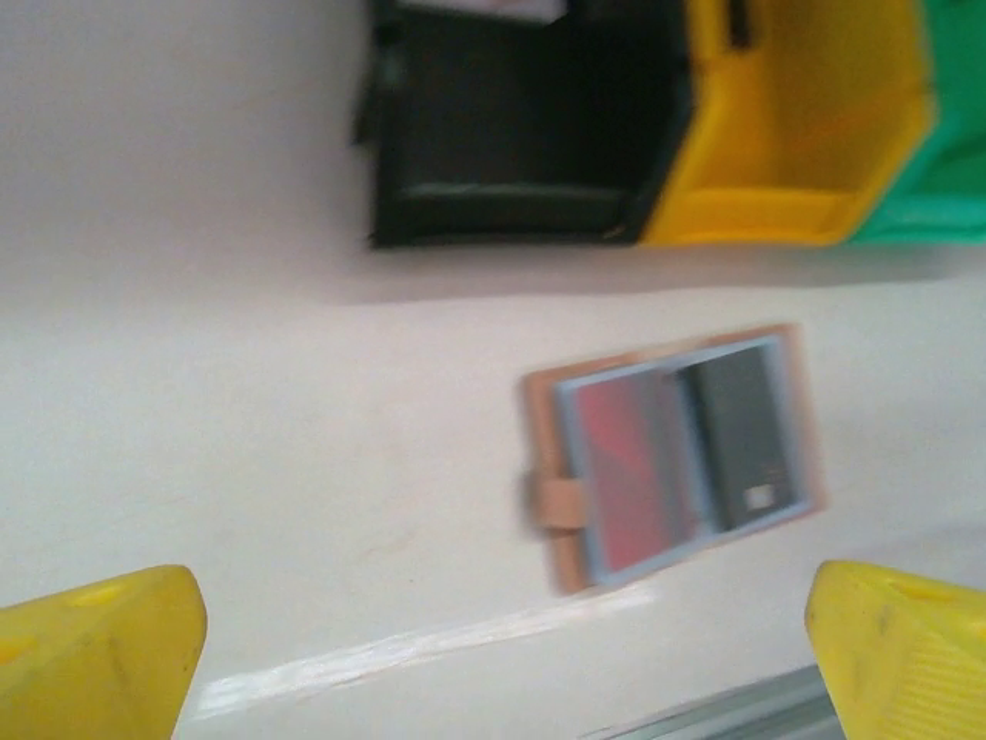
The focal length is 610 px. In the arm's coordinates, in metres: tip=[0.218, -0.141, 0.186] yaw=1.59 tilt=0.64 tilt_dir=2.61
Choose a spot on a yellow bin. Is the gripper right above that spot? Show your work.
Yellow bin: pixel (812, 88)
Spot straight below the gripper: (356, 486)
Gap right in the image ≈ 0.221 m
Gap up in the image ≈ 0.193 m
Image right, in the arm's axes = (cos(yaw), sin(yaw)) = (cos(1.59), sin(1.59)) = (-0.019, 1.000)
Image up, in the arm's axes = (-sin(yaw), cos(yaw)) = (-1.000, -0.019)
Move = gap right × image right + gap up × image up = 0.221 × (-0.019, 1.000) + 0.193 × (-1.000, -0.019) = (-0.197, 0.217) m
Goal = tip + move = (0.218, -0.141) + (-0.197, 0.217) = (0.021, 0.076) m
Distance to move = √((-0.197)² + 0.217²) = 0.293 m
Lined up (within 0.02 m)? 0.293 ≥ 0.02, so no
